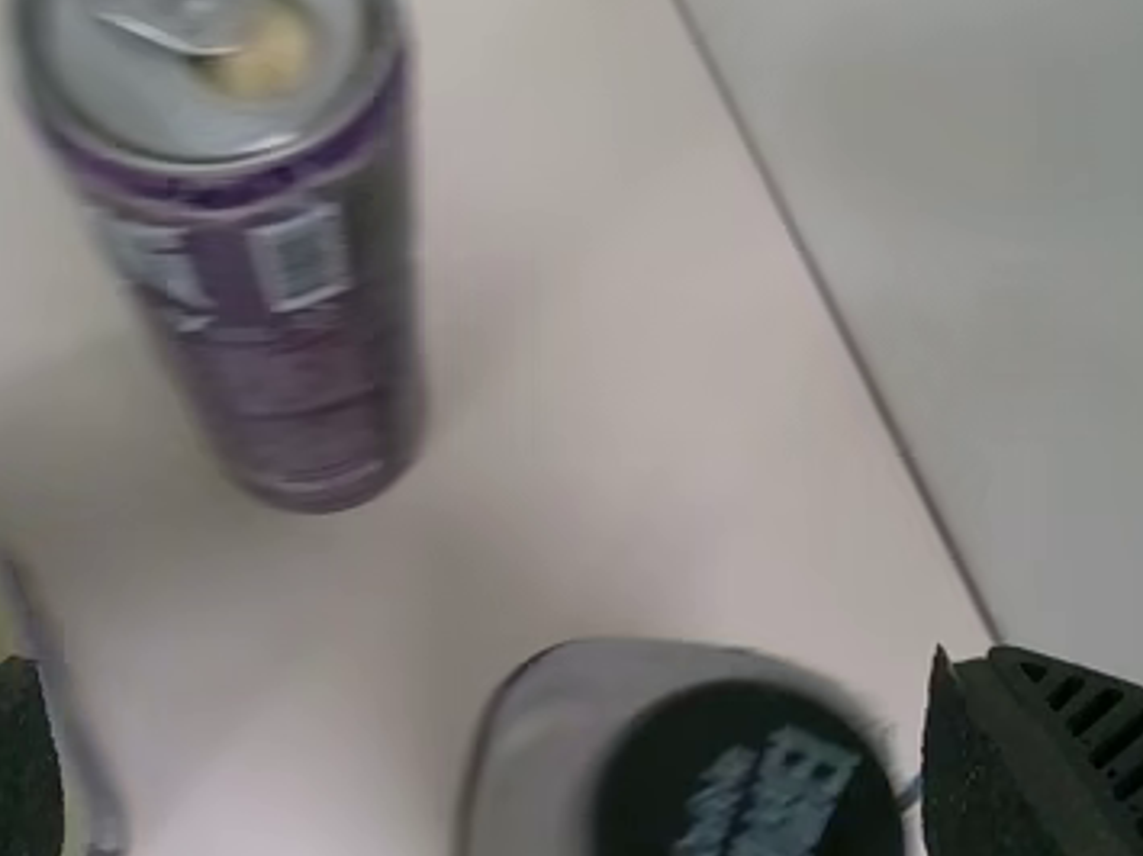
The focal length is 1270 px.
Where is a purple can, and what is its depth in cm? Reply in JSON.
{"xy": [210, 33], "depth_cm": 17.8}
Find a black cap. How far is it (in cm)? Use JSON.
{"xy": [748, 818], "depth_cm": 14.5}
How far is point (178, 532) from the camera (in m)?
0.316
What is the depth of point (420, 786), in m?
0.307
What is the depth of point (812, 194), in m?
0.341
